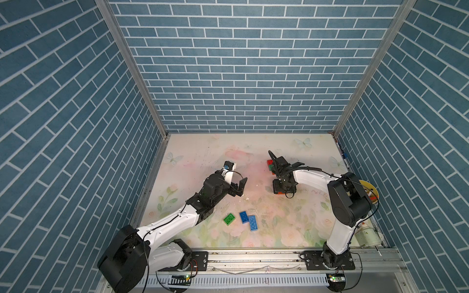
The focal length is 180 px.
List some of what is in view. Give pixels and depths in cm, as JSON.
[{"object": "green square lego brick", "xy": [228, 219], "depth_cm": 85.2}, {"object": "aluminium front rail", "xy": [192, 261], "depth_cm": 74.3}, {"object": "dark blue lego brick", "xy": [243, 215], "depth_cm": 86.8}]
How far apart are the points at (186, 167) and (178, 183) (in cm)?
11.7
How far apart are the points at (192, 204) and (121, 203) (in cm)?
46.0
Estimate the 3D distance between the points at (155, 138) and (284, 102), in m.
0.846
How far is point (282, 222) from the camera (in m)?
0.862
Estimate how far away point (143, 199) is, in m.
0.978
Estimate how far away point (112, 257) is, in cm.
42.0
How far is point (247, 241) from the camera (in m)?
0.808
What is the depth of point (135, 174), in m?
0.937
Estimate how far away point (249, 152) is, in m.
1.135
